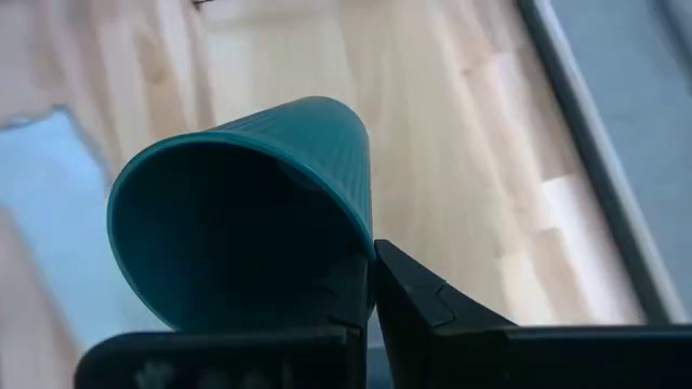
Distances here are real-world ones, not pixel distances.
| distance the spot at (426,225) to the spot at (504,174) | 20.5 centimetres |
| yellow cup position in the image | no yellow cup in view |
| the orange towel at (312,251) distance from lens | not visible |
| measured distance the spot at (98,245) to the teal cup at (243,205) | 34.5 centimetres |
